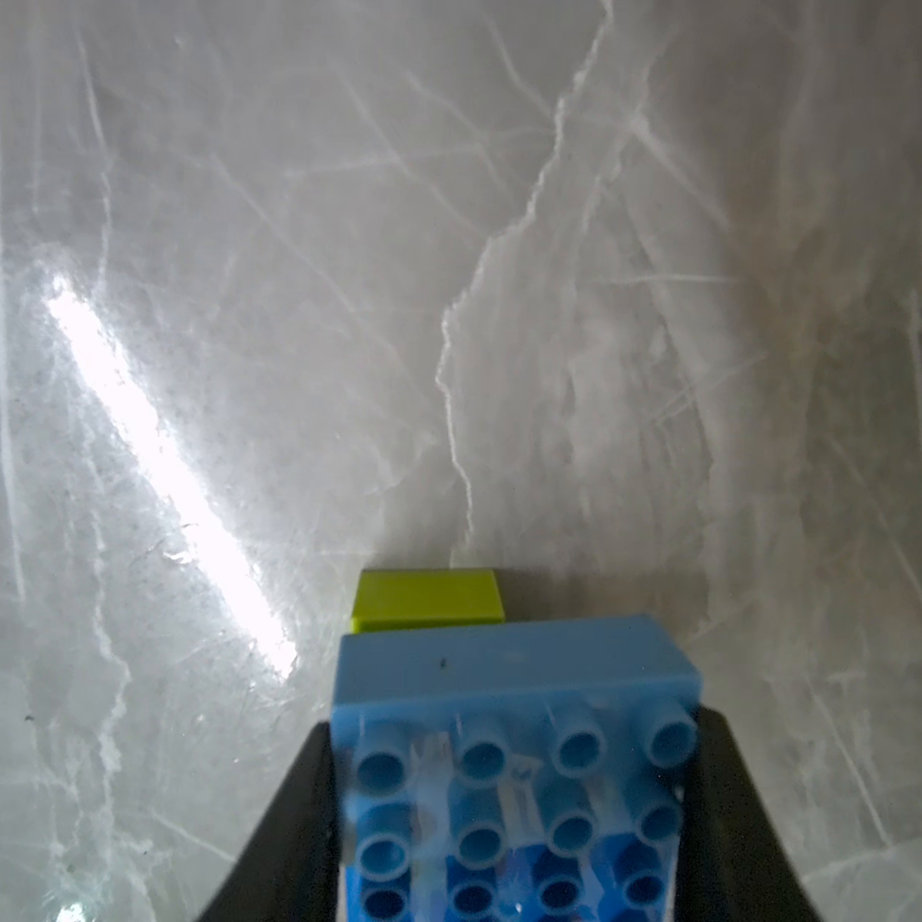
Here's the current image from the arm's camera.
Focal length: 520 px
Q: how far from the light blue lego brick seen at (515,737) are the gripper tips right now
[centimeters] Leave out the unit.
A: 1.6
